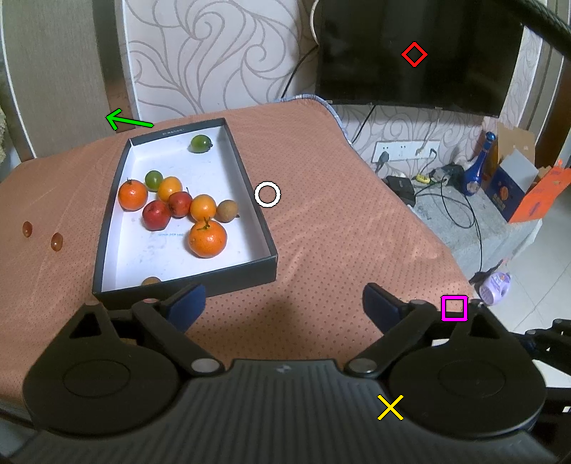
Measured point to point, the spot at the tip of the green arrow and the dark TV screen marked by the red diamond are 81.9 cm apart.
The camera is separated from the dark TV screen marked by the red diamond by 56.8 cm.
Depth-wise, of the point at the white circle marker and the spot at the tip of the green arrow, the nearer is the point at the white circle marker.
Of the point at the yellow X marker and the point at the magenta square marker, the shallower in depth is the point at the yellow X marker.
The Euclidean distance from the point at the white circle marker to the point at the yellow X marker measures 31.4 cm.
